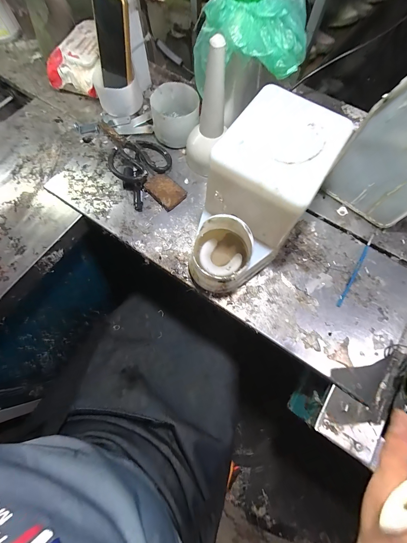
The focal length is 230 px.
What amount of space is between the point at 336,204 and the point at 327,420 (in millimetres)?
364

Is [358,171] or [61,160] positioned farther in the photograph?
[61,160]

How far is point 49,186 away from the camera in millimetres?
440

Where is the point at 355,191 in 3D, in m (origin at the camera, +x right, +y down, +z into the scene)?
(0.269, -0.141, 0.408)

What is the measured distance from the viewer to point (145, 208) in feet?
1.377

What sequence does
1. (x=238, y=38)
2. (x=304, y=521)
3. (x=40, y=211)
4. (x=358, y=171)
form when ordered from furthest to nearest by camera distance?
(x=304, y=521) → (x=40, y=211) → (x=358, y=171) → (x=238, y=38)

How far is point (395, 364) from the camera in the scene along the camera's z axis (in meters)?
0.355

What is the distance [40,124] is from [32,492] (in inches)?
25.12

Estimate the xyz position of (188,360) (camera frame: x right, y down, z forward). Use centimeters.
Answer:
(-3.4, 20.3, 52.4)

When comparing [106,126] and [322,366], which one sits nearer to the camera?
[322,366]

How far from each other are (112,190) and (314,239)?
379mm

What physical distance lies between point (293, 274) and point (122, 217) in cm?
31.6

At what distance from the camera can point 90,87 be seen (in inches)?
19.64

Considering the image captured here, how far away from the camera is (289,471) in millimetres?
854

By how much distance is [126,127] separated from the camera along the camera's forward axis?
478 millimetres

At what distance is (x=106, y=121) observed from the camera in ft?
1.630

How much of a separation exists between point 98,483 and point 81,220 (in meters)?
0.397

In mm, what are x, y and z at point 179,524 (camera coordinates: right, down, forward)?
(-34, 359, 325)

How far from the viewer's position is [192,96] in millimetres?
452

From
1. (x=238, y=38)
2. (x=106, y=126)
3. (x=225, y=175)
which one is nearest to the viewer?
(x=225, y=175)

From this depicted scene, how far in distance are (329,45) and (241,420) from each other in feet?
4.385

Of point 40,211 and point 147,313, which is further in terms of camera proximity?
point 147,313

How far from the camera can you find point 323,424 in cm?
33.1
